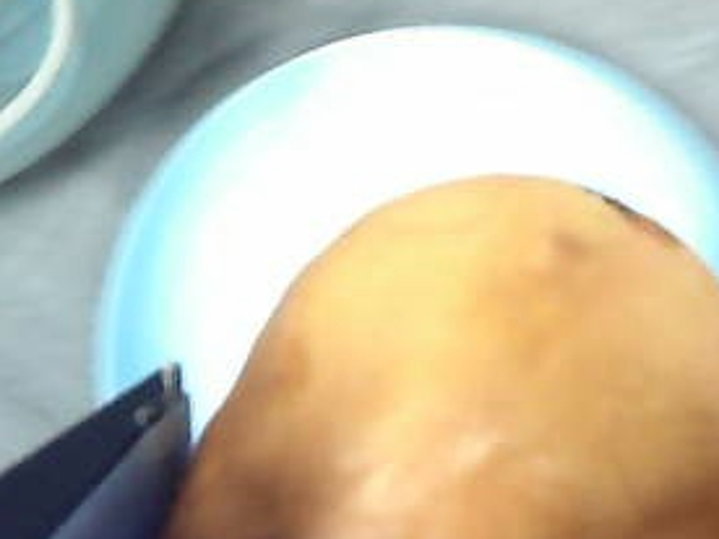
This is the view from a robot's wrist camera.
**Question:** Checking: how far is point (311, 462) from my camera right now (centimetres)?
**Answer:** 9.9 centimetres, roughly.

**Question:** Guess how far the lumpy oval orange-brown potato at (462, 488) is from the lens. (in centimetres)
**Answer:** Around 9.2 centimetres.

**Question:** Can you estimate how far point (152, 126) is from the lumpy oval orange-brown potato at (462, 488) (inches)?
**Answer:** 12.4 inches

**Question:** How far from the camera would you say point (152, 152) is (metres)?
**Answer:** Looks like 0.390 metres.

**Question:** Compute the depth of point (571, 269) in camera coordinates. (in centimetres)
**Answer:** 10.4 centimetres or so.

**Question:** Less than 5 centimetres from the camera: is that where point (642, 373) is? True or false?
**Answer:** false

